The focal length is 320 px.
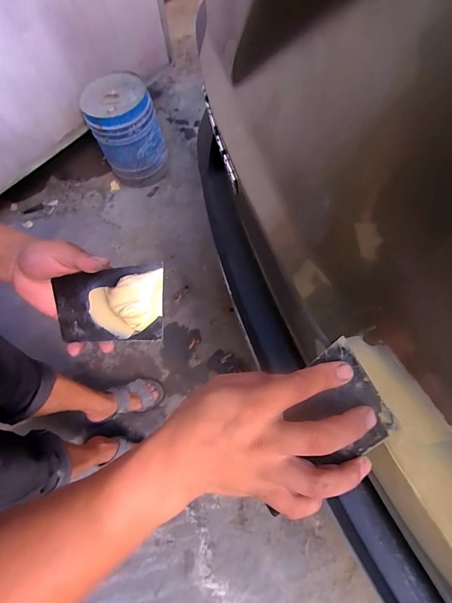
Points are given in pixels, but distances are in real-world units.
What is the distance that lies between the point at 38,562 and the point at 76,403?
2.381 feet

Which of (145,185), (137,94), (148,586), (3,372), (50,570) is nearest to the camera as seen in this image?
(50,570)

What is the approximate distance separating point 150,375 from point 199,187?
85.0 cm

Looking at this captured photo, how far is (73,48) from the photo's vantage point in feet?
3.63

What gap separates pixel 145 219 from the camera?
137.2cm

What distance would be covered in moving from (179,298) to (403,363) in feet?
3.41

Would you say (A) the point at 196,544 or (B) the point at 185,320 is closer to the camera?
(A) the point at 196,544

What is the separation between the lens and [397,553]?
33.8 cm

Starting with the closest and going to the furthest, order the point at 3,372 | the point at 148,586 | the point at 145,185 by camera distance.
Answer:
the point at 3,372, the point at 148,586, the point at 145,185

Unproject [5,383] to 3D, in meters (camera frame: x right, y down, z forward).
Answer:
(-0.430, 0.161, 0.623)

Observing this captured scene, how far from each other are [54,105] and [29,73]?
119 mm

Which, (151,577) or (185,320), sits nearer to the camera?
(151,577)

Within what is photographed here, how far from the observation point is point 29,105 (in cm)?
113.7

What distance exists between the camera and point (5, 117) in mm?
1106

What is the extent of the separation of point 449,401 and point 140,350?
1.06 metres

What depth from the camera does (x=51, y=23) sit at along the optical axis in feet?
3.40

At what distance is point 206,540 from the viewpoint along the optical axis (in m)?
0.92

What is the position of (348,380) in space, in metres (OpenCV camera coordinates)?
(0.093, 0.060, 0.242)

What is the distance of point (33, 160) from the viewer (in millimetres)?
1238

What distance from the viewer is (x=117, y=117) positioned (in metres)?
1.12

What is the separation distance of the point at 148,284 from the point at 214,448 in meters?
0.15

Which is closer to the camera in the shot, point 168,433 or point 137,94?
point 168,433

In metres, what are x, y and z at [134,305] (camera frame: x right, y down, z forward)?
(-0.083, 0.003, 0.288)
